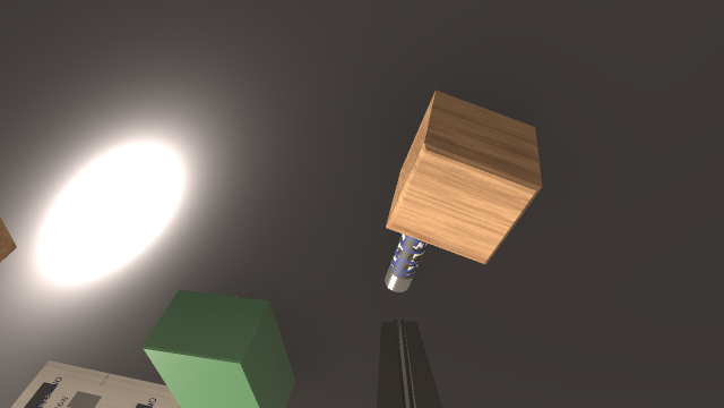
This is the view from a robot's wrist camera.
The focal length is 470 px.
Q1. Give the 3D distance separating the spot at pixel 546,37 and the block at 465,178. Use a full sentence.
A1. distance from the spot at pixel 546,37 to the block at 465,178 is roughly 46 mm

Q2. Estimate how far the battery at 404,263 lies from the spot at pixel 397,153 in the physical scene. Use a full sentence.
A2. Going straight from the spot at pixel 397,153 to the battery at 404,263 covers 45 mm.

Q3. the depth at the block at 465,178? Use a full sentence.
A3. The block at 465,178 appears at a camera distance of 126 mm.

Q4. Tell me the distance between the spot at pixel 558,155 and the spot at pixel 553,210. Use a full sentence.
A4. The straight-line distance between the spot at pixel 558,155 and the spot at pixel 553,210 is 23 mm.

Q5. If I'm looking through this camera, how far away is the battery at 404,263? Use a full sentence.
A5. The range from the camera to the battery at 404,263 is 184 mm.

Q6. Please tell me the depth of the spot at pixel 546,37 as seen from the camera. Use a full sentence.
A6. Seen from the camera, the spot at pixel 546,37 lies at a depth of 131 mm.

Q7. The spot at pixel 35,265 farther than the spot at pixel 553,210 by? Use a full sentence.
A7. With the spot at pixel 553,210 set to zero depth, the spot at pixel 35,265 sits at 98 mm.

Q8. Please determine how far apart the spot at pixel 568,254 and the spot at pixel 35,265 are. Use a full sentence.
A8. Going straight from the spot at pixel 568,254 to the spot at pixel 35,265 covers 273 mm.

